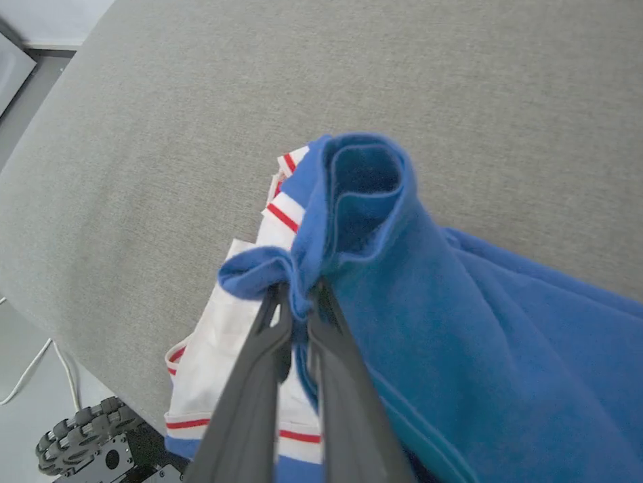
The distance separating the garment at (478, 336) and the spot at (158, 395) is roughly 21 centimetres.
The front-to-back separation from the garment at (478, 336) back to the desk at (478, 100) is 7 centimetres.
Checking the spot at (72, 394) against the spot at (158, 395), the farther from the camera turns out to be the spot at (72, 394).
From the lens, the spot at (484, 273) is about 16 centimetres away.
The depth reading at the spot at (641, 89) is 19 centimetres.
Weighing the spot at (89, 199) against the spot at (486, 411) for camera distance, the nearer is the spot at (486, 411).
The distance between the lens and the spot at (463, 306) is 14 centimetres.
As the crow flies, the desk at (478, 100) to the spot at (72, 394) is 112 centimetres.
